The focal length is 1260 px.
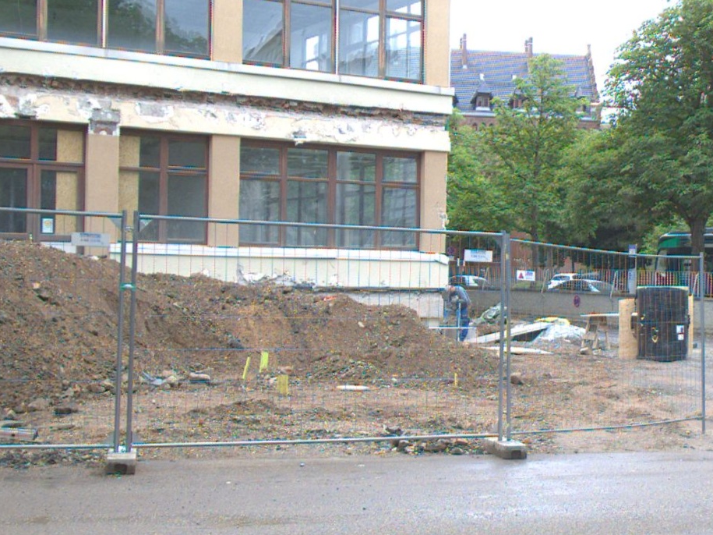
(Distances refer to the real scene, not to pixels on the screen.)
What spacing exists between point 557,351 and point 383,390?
10.1 metres

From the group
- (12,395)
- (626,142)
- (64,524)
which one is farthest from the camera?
(626,142)

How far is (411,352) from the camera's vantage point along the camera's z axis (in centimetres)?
2072

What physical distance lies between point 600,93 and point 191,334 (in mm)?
29422

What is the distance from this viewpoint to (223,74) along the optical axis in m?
31.0

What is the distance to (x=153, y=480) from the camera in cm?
1006

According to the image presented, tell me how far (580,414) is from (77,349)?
21.1ft

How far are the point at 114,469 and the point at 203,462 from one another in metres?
0.89

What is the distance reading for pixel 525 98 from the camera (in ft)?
173

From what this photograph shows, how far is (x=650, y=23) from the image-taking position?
4207cm

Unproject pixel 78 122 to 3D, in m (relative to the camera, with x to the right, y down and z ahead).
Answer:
(-6.23, -3.10, 29.55)

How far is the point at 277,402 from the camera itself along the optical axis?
602 inches

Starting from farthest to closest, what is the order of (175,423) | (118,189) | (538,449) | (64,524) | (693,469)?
(118,189)
(175,423)
(538,449)
(693,469)
(64,524)

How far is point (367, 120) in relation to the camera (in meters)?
32.9

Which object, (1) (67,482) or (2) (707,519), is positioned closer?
(2) (707,519)

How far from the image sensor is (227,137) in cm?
3114

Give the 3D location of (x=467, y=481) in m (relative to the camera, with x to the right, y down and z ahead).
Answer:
(0.90, 1.65, 10.16)

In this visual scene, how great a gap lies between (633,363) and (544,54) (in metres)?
29.3

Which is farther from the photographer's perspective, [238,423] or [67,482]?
[238,423]

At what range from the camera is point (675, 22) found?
4128cm

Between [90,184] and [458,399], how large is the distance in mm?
15552

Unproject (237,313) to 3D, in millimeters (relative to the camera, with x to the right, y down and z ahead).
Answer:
(-1872, 699, 20364)

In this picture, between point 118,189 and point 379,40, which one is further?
point 379,40
